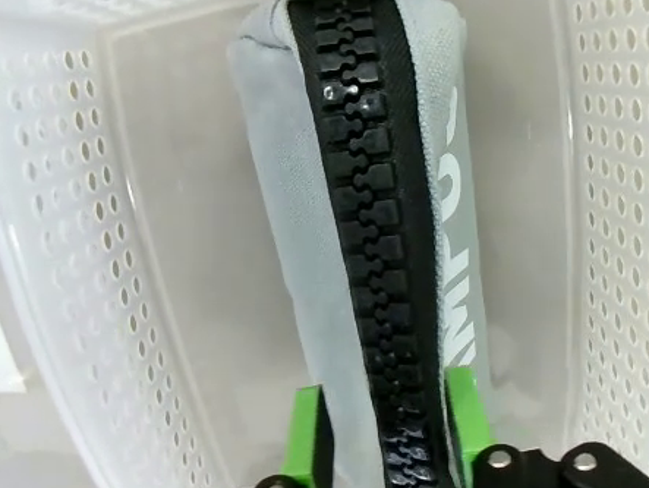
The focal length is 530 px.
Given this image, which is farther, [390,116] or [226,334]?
[226,334]

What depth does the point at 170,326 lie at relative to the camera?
23.6 centimetres

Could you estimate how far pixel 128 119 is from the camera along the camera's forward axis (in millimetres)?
208

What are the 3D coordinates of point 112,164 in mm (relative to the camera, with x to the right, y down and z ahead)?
(-88, -33, 206)

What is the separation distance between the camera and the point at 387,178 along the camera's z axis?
110mm

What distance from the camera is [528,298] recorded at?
22.3cm

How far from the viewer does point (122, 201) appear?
211 millimetres

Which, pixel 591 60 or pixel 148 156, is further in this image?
pixel 148 156

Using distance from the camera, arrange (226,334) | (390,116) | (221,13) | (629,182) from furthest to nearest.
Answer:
(226,334) > (221,13) > (629,182) > (390,116)

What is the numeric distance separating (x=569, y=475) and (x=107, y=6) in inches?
7.78

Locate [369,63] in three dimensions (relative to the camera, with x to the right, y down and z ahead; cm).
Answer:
(0.9, -3.9, 11.1)

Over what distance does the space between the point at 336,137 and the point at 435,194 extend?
0.026 meters

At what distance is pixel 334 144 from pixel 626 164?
113 mm

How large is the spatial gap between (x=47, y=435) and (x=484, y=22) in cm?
30.5

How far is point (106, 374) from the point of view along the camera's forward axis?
18.6 centimetres

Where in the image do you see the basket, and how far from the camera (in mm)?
(621,194), 170 mm

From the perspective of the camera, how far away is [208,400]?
0.816ft

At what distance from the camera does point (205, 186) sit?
21.5 centimetres
